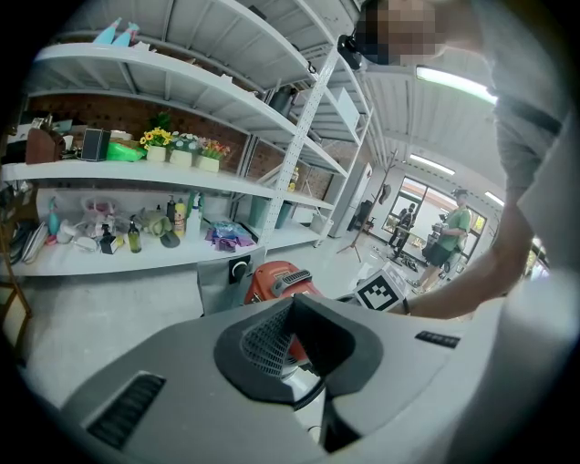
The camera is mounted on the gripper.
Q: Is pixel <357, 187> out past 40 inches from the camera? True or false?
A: true
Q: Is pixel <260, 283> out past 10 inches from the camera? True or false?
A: true
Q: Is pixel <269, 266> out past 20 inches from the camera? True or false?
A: false
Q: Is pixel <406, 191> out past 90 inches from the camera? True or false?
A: true
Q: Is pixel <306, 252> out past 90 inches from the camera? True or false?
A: false
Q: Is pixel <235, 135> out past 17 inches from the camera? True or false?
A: true
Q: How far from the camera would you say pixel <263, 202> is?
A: about 47.1 inches
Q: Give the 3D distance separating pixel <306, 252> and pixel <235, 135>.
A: about 57.7 inches
